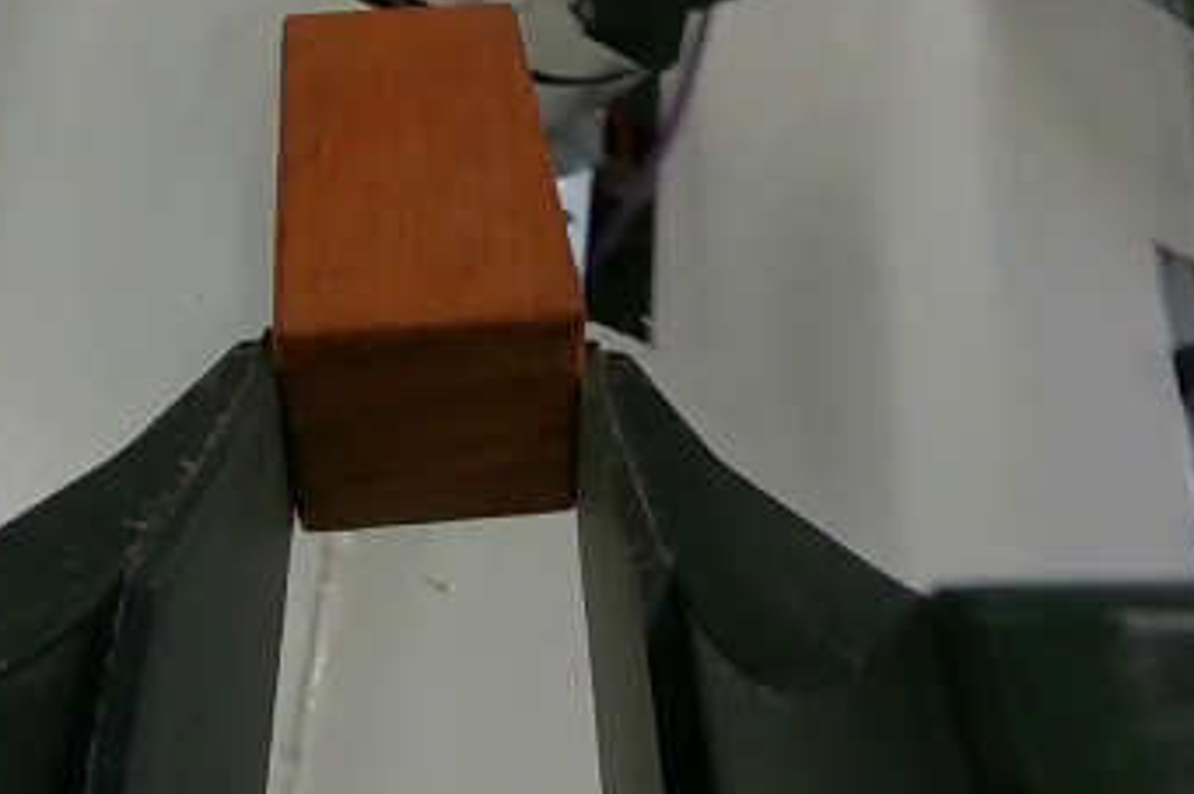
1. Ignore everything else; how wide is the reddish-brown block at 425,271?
About 2.9 centimeters, judging by the image.
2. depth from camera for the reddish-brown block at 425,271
The depth is 13.4 centimeters.
